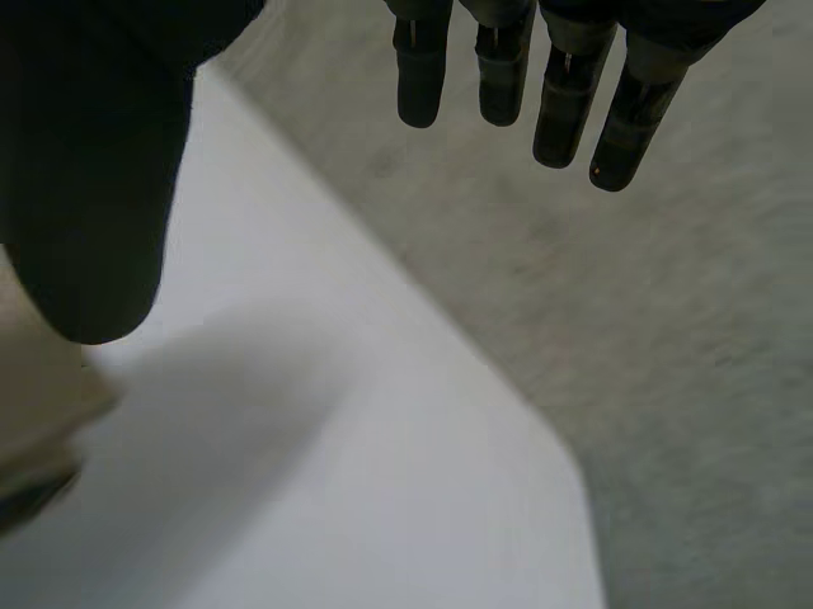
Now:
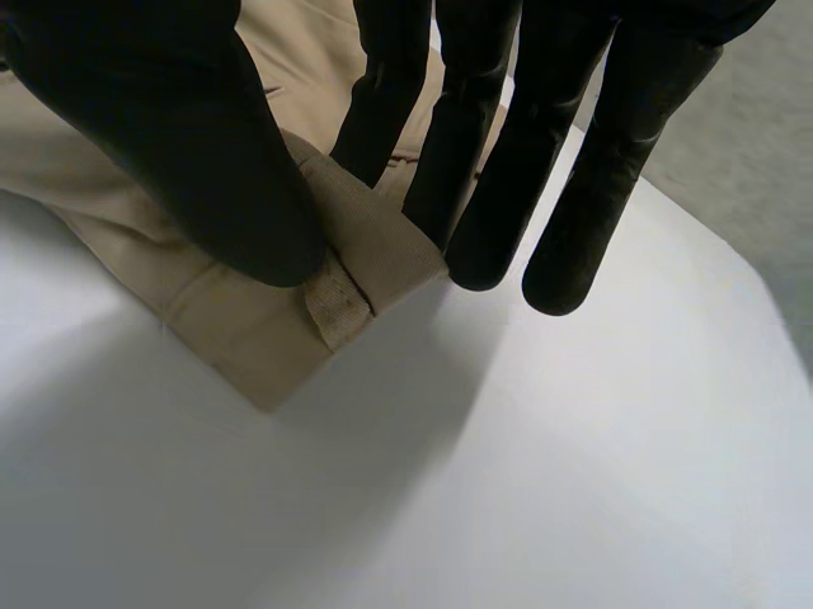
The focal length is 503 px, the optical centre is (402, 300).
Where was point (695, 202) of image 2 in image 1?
[530, 390]
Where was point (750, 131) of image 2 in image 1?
[580, 336]
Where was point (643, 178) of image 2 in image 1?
[485, 359]
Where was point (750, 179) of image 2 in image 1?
[578, 379]
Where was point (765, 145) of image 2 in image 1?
[592, 351]
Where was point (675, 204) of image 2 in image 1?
[511, 390]
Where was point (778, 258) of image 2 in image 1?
[597, 455]
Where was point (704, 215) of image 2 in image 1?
[536, 404]
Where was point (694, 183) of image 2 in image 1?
[530, 373]
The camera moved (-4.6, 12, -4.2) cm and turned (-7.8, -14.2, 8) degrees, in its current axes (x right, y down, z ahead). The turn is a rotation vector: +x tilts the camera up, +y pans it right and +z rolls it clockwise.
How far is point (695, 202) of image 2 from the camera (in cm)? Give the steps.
In image 1: (530, 390)
Lens distortion: small
Corrected for the turn = (530, 390) rotated by (7.8, 14.2, -8) degrees = (680, 297)
Disparity in y = 297 - 202 = 95 px
Pixels from centre = 297 - 300 = -3 px
Depth = (focal length * move down - pixels from centre * move ahead) / disparity = (503 * 12 - (-3) * (-4.2)) / 95 = (6036 - 12.6) / 95 = 6023.4 / 95 = 63.4 cm
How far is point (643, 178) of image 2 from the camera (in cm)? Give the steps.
In image 1: (485, 359)
Lens distortion: small
Corrected for the turn = (485, 359) rotated by (7.8, 14.2, -8) degrees = (624, 270)
Disparity in y = 270 - 178 = 92 px
Pixels from centre = 270 - 300 = -30 px
Depth = (focal length * move down - pixels from centre * move ahead) / disparity = (503 * 12 - (-30) * (-4.2)) / 92 = (6036 - 126) / 92 = 5910 / 92 = 64.2 cm
